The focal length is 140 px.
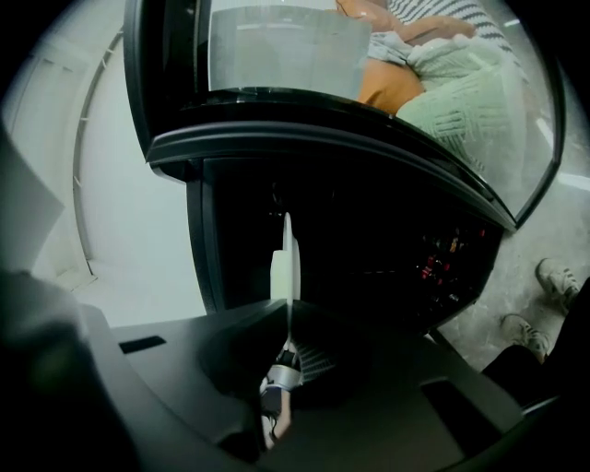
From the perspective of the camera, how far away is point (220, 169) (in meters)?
0.129

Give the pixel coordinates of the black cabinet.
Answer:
(350, 230)

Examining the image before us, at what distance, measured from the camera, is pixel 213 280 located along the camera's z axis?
0.163 metres

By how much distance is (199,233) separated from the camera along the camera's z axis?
14.5 cm

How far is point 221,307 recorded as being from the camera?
0.175m

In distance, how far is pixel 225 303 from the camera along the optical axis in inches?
6.94

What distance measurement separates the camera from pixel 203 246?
0.149 m

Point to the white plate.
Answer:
[283, 266]

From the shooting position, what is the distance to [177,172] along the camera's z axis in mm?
116
